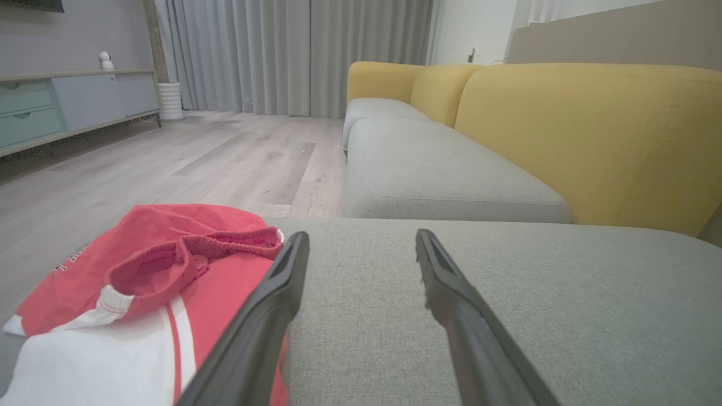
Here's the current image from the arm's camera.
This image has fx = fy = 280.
Going by depth from the camera, is the spot at pixel column 113, row 131 the nearer one relative to the spot at pixel column 290, row 59? Answer yes or no. Answer: yes
From where this photo was taken, how far away is the spot at pixel column 479, row 369? Answer: 0.2 ft
Give me the range from the camera to the spot at pixel column 390, row 89. Answer: 8.9 ft
Which sits closer to the camera, the spot at pixel column 115, row 48 or the spot at pixel column 261, row 267, in this frame? Answer: the spot at pixel column 261, row 267
